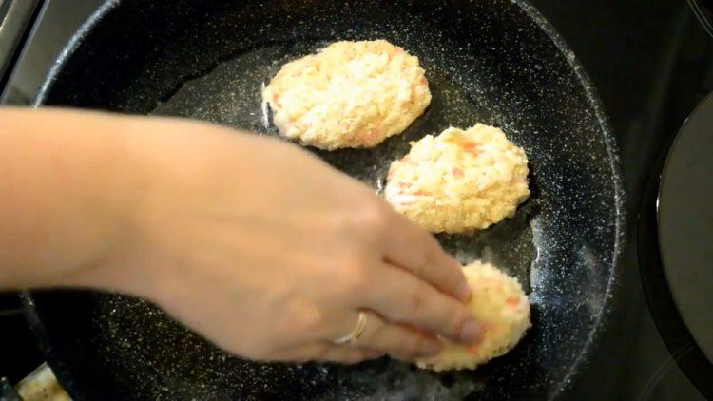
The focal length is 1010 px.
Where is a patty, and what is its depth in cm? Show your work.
Location: (348, 95)
Opposite edges: (270, 106), (428, 84)
Size in the image = sqrt((428 - 270)**2 + (106 - 84)**2) = 160 px
Real size ~ 8.2 cm
Distance = focal length * real size / size in the image = 1010 * 8.2 / 160 = 51.8 cm
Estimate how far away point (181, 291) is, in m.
0.373
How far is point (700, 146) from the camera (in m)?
0.497
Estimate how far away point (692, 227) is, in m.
0.485
